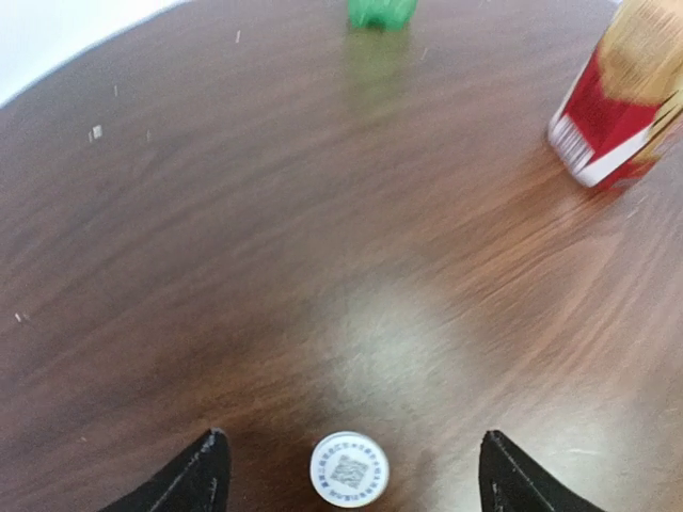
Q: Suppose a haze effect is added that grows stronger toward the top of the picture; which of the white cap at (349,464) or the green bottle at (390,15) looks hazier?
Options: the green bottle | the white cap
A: the green bottle
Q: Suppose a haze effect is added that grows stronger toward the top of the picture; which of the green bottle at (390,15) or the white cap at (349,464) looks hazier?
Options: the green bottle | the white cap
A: the green bottle
